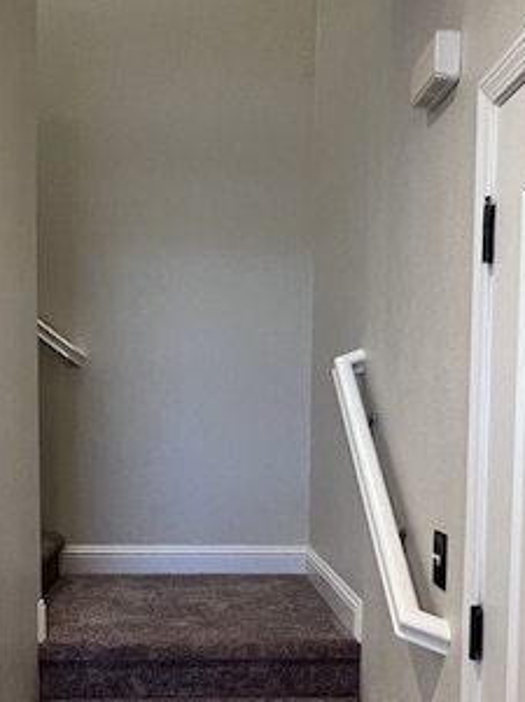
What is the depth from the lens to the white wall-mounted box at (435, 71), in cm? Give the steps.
Opposite edges: (439, 29), (433, 111)
Actual span across the line of sight: about 16.8 cm
Span in pixels = sqrt((439 - 433)^2 + (111 - 29)^2) = 82 px
Focal length: about 850 px
Depth = focal length * actual span / span in pixels = 850 * 16.8 / 82 = 174.1 cm
